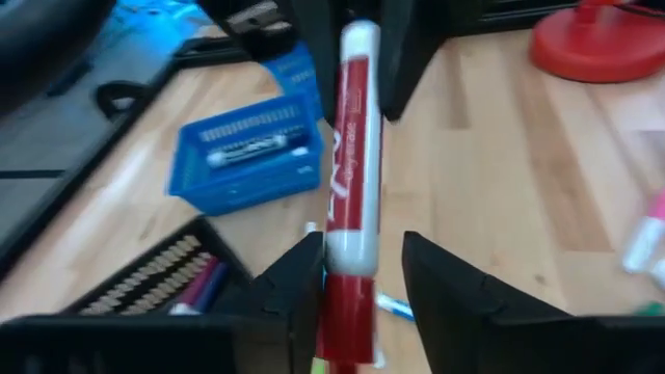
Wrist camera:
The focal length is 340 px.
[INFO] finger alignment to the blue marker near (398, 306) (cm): 3.7 to the right, 11.1 down
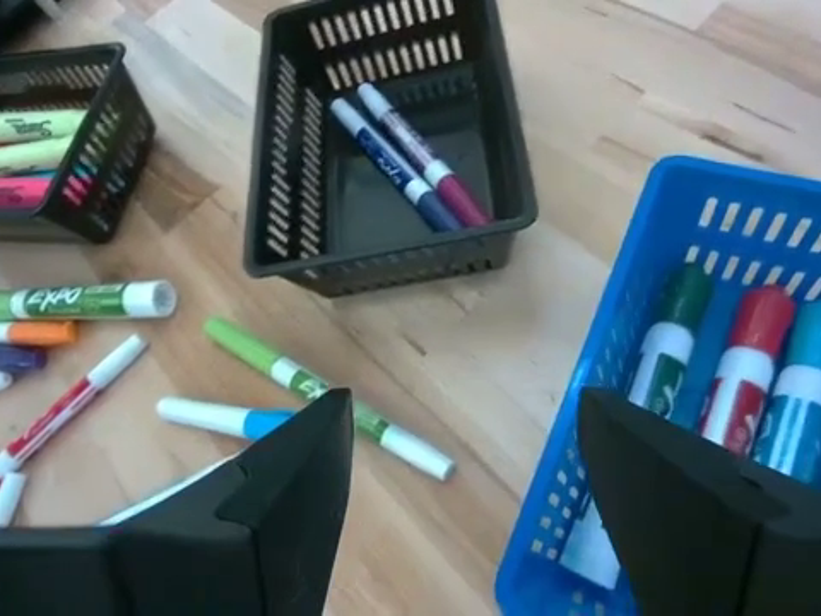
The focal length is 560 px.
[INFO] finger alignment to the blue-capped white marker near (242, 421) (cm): 8.4 to the left, 7.0 down
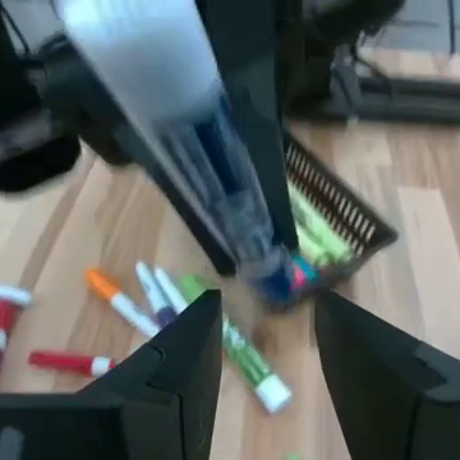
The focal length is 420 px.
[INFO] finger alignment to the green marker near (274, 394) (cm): 1.8 to the right, 13.4 down
